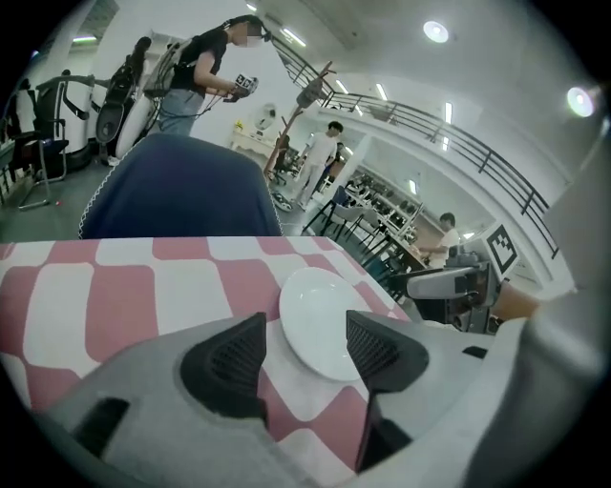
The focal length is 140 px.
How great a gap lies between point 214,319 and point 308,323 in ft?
0.33

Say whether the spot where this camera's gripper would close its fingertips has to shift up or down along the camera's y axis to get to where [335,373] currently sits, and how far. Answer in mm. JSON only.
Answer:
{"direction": "down", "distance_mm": 81}

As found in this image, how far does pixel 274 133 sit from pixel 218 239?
11.950 ft

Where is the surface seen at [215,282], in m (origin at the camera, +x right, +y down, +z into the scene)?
(-0.092, 0.040, 0.130)

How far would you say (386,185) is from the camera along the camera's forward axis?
3.38 meters

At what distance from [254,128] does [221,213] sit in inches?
126.32

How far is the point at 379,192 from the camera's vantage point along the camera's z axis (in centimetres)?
343.1

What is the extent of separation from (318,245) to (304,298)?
15.5 cm

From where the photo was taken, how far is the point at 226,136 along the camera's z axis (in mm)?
2136

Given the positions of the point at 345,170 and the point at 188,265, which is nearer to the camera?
the point at 188,265

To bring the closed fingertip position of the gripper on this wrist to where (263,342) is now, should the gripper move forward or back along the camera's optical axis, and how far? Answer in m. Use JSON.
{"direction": "back", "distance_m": 0.026}

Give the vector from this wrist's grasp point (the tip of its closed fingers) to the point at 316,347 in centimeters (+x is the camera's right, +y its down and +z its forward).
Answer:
(0.3, 5.7, 2.2)

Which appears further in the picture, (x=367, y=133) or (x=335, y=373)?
(x=367, y=133)

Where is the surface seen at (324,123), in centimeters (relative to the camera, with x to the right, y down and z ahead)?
(59.6, -392.8, 390.0)

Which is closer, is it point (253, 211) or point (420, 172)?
point (253, 211)

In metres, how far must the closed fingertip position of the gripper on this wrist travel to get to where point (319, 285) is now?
0.10

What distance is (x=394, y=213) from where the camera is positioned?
326.7 centimetres

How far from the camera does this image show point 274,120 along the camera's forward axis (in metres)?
2.56

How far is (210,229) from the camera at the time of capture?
0.27 metres

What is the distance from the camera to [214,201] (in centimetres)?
26.4

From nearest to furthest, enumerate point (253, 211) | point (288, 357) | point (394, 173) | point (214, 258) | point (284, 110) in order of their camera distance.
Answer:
point (288, 357) < point (214, 258) < point (253, 211) < point (284, 110) < point (394, 173)

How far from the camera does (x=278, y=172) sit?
3.51m

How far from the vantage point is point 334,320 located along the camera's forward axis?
17.2cm

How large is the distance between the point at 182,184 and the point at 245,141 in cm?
283.6

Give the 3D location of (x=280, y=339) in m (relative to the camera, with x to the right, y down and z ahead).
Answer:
(-0.024, 0.093, 0.121)

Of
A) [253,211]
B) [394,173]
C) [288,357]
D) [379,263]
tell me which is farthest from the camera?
[394,173]

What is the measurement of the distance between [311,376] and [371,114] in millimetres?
5441
